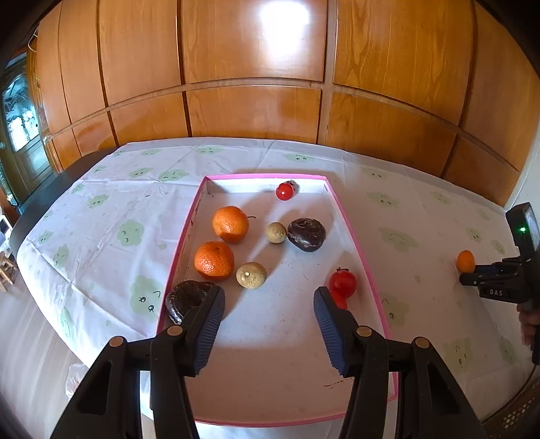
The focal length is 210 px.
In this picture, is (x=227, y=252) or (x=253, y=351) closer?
(x=253, y=351)

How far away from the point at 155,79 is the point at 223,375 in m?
0.703

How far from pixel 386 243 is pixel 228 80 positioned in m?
0.507

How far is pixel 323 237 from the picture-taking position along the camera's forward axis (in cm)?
22.6

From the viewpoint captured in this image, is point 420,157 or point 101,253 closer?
point 101,253

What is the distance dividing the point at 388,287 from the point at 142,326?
0.267 meters

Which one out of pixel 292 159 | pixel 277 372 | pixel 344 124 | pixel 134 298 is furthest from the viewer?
pixel 344 124

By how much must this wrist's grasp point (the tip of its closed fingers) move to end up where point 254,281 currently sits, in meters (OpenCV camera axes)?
(-0.012, 0.007, 0.054)

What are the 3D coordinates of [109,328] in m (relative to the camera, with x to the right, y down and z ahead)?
(-0.169, 0.099, 0.156)

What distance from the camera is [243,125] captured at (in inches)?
19.56

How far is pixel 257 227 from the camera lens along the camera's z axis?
259mm

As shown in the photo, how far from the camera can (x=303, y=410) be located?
0.391 feet

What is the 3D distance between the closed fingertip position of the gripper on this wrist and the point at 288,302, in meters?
0.069

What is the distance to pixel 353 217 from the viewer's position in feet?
0.944

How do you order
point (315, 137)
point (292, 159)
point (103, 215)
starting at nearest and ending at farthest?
point (103, 215) < point (292, 159) < point (315, 137)

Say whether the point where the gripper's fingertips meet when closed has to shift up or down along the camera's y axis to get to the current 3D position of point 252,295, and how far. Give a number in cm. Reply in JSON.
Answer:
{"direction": "down", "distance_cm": 2.3}

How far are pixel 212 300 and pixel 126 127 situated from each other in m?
0.784

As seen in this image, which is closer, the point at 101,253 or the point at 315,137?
the point at 101,253

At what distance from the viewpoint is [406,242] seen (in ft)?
0.840

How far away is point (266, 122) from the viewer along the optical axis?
479 mm

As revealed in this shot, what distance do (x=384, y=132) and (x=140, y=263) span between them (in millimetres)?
568

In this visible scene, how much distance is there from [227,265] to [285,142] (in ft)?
1.286

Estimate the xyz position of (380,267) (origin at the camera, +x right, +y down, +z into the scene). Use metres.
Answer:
(0.137, 0.040, 0.225)

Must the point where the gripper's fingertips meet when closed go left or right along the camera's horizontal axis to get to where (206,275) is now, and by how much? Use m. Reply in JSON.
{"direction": "left", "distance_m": 0.057}

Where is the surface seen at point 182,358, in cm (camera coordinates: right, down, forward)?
(-3.2, 4.5, 6.2)

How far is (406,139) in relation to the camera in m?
0.404

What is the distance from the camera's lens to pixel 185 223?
219 millimetres
